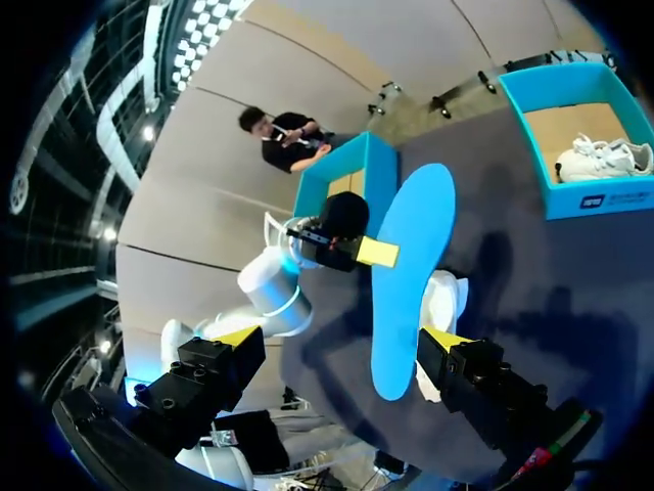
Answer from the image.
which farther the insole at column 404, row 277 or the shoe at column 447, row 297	the shoe
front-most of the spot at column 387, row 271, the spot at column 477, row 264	the spot at column 387, row 271
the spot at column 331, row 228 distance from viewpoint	29.4 centimetres
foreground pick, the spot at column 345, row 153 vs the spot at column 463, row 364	the spot at column 463, row 364
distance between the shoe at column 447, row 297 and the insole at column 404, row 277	23.1 centimetres
